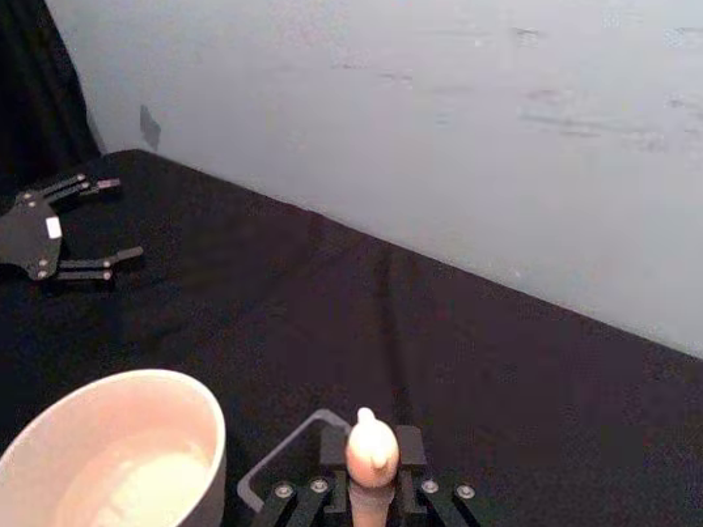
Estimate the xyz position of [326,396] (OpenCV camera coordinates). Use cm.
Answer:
(-1.9, 10.1, 38.8)

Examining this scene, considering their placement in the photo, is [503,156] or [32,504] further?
[503,156]

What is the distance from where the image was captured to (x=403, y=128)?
1.557 ft

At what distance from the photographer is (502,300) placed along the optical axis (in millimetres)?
458

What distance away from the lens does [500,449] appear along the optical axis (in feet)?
1.110

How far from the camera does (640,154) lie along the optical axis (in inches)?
13.78

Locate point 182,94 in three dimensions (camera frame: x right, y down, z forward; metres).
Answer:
(-0.227, -0.227, 0.696)

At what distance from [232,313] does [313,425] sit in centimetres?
27.5

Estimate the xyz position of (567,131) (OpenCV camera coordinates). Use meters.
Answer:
(0.156, -0.096, 0.376)

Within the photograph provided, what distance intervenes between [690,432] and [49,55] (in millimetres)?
992

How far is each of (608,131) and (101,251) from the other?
0.538 meters

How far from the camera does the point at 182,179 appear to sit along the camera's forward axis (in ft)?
2.425

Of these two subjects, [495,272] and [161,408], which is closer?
[161,408]

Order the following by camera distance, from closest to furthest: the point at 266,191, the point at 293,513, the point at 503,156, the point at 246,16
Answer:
1. the point at 293,513
2. the point at 503,156
3. the point at 246,16
4. the point at 266,191

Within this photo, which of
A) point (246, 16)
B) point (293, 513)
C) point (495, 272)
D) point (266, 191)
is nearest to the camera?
point (293, 513)

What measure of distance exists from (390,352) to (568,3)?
0.906ft

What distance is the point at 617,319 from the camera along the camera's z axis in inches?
16.68

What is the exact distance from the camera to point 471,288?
474mm

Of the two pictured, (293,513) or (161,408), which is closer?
(293,513)

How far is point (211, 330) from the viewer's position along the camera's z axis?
1.527 feet

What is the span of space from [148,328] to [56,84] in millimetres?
618

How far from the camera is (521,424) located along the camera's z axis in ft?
1.153

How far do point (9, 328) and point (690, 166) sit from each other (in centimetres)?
58.9
